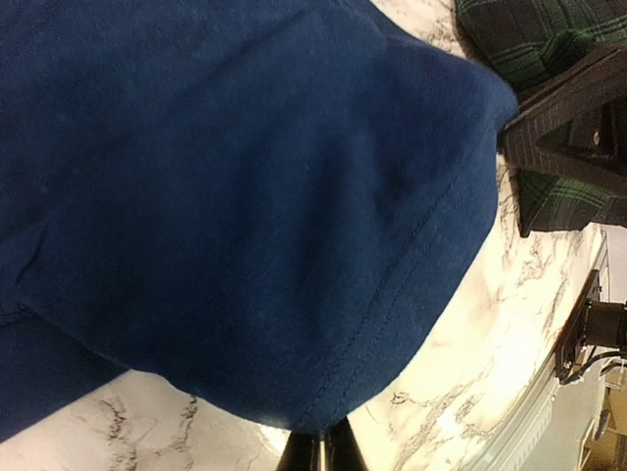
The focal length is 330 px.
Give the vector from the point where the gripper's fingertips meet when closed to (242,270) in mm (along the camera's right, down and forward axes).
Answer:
(-28, -43, 21)

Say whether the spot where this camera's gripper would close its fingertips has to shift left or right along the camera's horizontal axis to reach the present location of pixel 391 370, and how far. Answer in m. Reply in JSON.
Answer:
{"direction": "right", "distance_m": 0.022}

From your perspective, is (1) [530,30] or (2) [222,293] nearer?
(2) [222,293]

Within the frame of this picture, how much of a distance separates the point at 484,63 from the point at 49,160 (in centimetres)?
30.2

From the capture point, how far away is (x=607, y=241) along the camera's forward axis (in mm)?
447

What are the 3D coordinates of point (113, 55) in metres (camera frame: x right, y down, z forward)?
(-0.087, -0.078, 0.105)

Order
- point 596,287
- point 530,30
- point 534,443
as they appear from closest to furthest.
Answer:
1. point 530,30
2. point 534,443
3. point 596,287

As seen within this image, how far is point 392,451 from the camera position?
0.176 m

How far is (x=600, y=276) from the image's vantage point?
0.412 metres

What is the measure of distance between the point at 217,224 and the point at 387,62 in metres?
0.112

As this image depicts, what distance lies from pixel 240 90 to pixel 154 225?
0.067 metres

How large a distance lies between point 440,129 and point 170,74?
0.115 meters

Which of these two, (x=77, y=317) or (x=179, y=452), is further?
(x=179, y=452)

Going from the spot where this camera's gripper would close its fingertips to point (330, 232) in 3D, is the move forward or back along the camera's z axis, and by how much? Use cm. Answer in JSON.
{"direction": "forward", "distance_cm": 2.6}

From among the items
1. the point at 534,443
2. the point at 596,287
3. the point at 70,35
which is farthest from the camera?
the point at 596,287

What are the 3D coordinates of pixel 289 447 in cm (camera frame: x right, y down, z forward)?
(-0.7, 4.7, 6.6)

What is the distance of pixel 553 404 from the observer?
316 mm

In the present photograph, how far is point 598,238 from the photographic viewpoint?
0.405 m

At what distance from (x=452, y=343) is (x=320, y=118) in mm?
163

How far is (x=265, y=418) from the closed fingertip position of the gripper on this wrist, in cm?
1.9

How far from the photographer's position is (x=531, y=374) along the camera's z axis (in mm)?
270

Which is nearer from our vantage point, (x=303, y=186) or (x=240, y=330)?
(x=240, y=330)

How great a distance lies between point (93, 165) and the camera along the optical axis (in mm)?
102

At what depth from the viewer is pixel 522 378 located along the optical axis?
26.0 centimetres

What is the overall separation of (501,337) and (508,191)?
12.0cm

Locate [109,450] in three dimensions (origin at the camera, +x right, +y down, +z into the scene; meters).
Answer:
(-0.090, 0.089, 0.102)

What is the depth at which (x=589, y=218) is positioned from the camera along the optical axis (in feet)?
0.861
